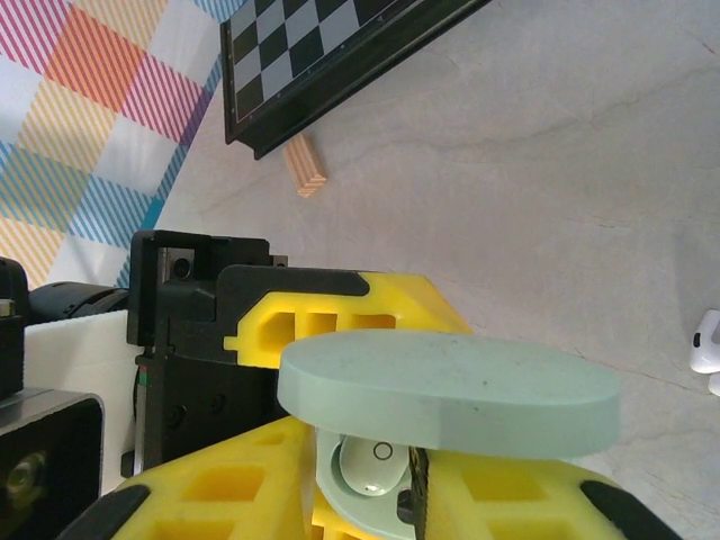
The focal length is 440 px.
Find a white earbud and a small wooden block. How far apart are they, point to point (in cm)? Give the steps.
White earbud: pixel (705, 351), depth ≈ 21.4 cm
Small wooden block: pixel (306, 168), depth ≈ 41.8 cm
Difference in the image plane ≈ 25.6 cm
Depth difference = 41.8 - 21.4 = 20.4 cm
Straight-line distance = √(difference in the image plane² + depth difference²) = √(25.6² + 20.4²) = 32.7 cm
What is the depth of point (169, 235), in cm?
13.1
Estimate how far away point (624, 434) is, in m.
0.237
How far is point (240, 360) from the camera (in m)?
0.112
